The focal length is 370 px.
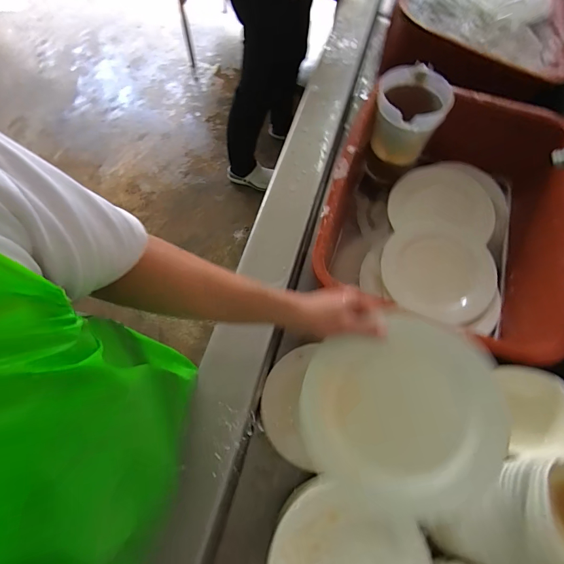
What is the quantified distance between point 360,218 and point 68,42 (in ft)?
6.950

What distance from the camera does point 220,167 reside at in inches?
67.80

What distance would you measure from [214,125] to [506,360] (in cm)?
167.6

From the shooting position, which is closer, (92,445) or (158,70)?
(92,445)

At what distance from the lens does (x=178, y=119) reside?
1833mm

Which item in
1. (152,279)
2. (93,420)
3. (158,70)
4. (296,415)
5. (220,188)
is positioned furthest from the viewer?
(158,70)

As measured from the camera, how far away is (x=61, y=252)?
0.259 metres

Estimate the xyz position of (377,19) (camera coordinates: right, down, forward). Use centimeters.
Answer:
(31.2, -85.3, 118.8)

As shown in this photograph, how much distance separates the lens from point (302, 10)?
44.36 inches

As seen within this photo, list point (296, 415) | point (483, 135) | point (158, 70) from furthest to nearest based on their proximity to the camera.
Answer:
point (158, 70)
point (483, 135)
point (296, 415)

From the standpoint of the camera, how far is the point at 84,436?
217mm

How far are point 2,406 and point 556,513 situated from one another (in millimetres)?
561

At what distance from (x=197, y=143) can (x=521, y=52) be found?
1.347 meters

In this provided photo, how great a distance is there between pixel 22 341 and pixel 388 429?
518 mm

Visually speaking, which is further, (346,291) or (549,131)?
(549,131)

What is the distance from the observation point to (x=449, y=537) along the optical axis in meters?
0.617

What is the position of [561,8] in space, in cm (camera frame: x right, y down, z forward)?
(75.8, -74.2, 99.0)

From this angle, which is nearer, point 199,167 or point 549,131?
point 549,131

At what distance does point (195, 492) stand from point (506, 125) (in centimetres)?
91.4

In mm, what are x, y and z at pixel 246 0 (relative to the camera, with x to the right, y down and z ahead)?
(-103, -828, 1076)

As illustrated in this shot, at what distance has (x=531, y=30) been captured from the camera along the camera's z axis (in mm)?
887

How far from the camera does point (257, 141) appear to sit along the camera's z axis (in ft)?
5.482

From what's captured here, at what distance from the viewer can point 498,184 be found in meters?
0.862
